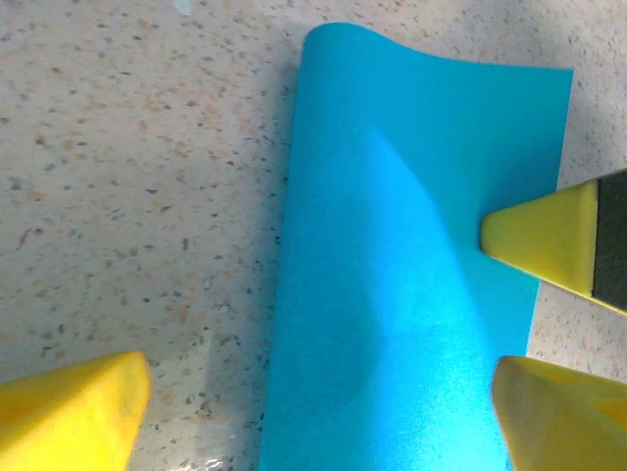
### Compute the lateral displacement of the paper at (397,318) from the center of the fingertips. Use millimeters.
Around 29 millimeters to the right.

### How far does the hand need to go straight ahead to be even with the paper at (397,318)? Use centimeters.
4.4 centimeters ahead.

